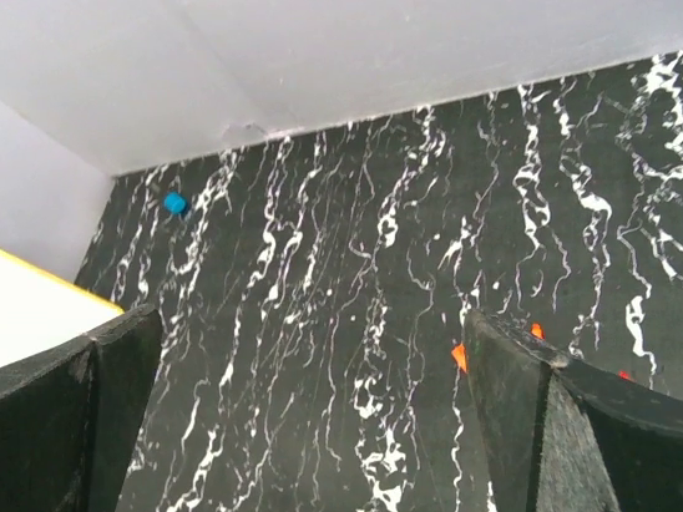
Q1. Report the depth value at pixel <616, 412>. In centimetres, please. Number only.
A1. 7.3

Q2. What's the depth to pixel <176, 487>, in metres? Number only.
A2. 0.592

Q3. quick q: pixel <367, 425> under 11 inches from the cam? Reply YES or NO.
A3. NO

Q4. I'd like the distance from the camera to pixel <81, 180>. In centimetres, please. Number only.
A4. 96.5

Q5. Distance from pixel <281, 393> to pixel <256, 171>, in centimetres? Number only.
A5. 34.6

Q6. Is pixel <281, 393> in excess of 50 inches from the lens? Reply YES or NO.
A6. NO

